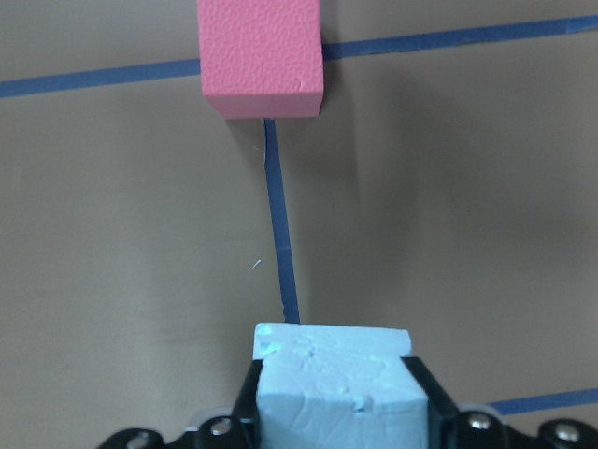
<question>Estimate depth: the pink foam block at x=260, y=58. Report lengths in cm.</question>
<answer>23.2cm</answer>
